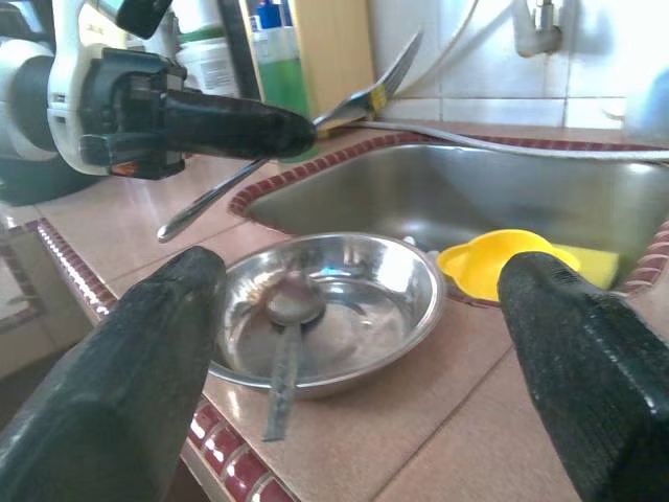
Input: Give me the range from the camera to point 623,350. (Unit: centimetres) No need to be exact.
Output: Close to 6cm.
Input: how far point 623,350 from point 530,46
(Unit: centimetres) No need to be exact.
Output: ~53cm
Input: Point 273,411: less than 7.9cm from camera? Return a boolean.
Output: false
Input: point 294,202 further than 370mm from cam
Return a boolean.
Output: true
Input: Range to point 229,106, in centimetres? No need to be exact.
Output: 20cm, roughly.
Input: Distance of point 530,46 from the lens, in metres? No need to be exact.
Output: Somewhere near 0.49m.
